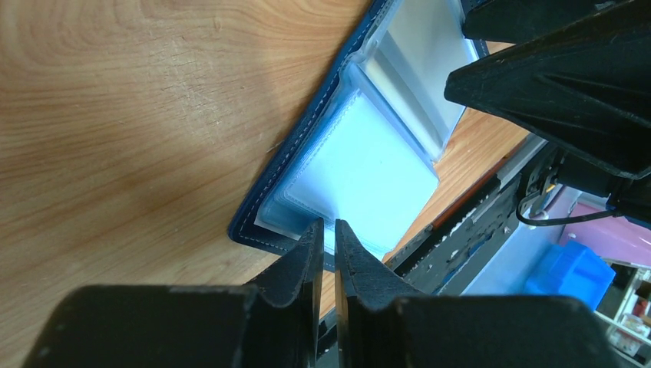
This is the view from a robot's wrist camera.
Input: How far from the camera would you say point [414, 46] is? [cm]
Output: Looks like 14.4 cm.
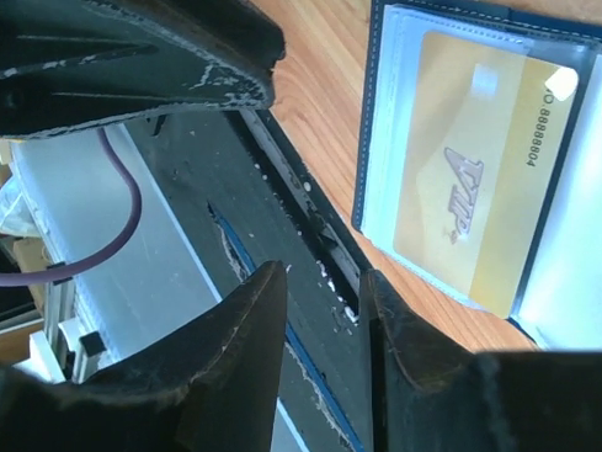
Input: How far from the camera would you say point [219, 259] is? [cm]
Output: Looks like 36.0 cm.
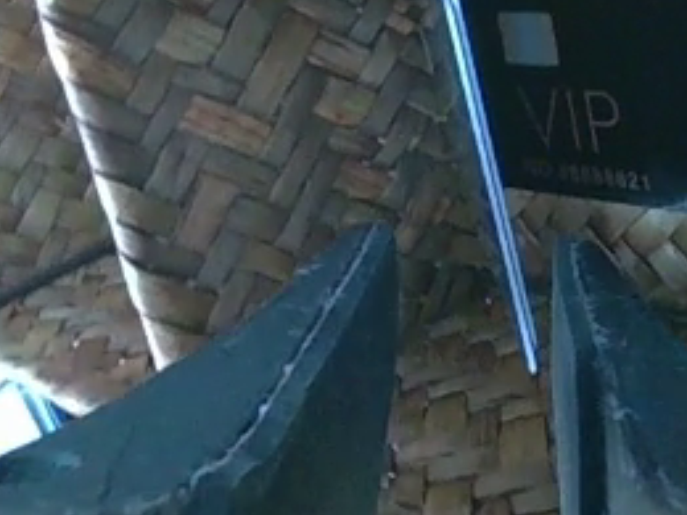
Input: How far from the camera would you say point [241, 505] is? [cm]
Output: Looks like 7.8 cm.
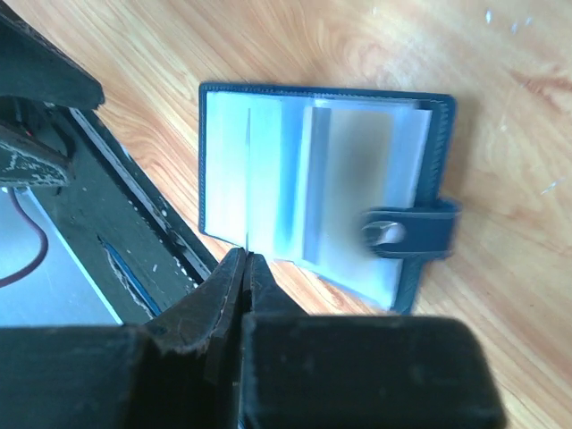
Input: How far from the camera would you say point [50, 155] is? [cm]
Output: Looks like 13.7 cm.
